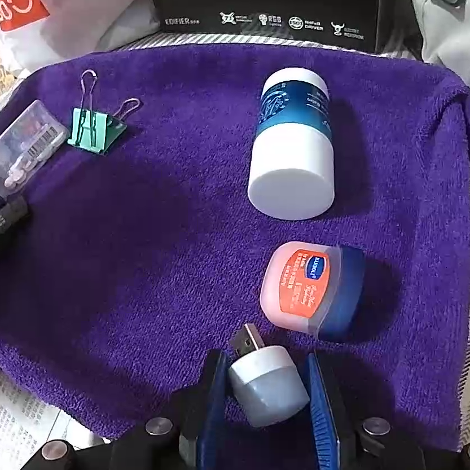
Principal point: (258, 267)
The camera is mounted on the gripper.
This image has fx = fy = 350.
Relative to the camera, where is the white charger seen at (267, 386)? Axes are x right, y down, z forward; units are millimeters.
(0, 36, 105)
